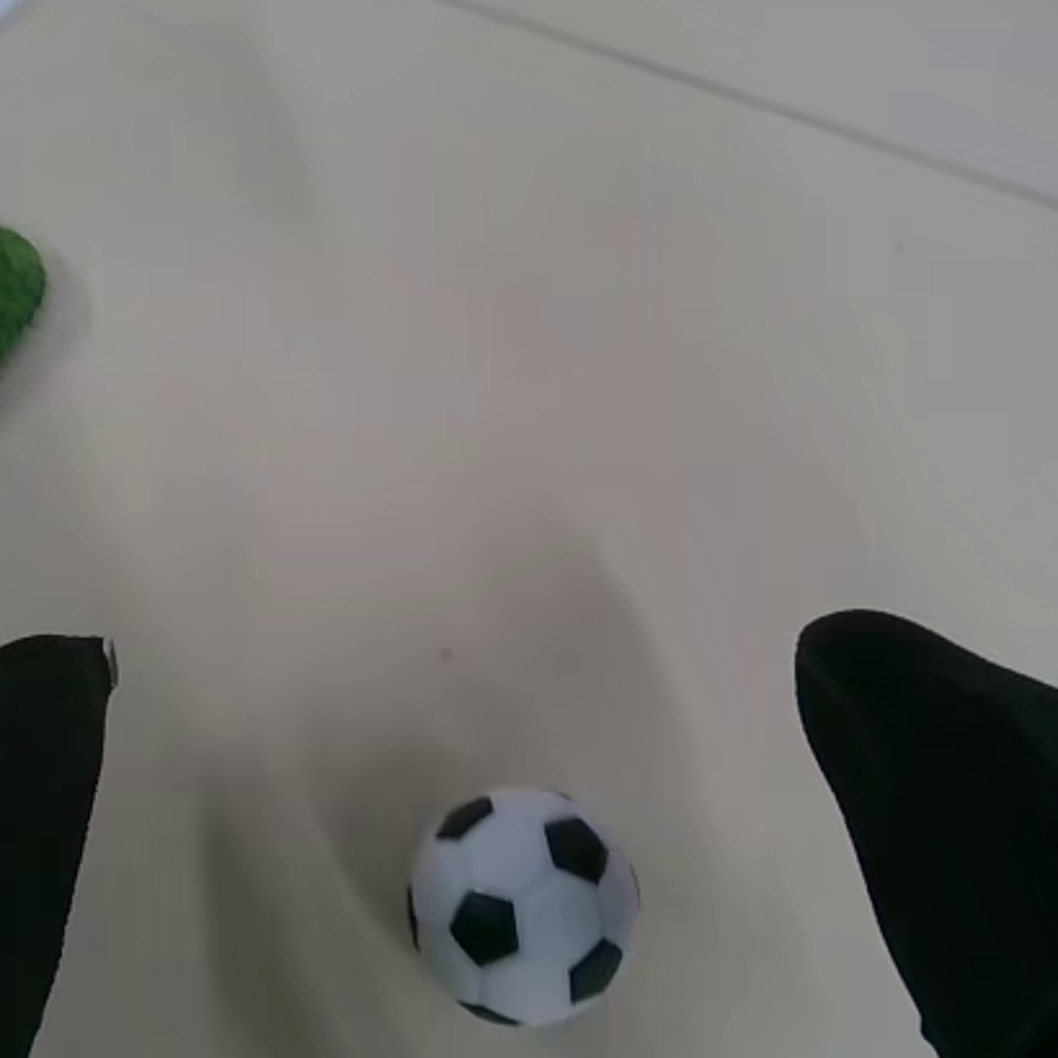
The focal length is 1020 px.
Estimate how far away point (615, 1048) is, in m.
0.11
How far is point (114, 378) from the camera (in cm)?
15.0
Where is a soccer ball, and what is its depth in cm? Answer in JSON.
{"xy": [525, 909], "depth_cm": 10.1}
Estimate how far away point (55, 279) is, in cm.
15.7
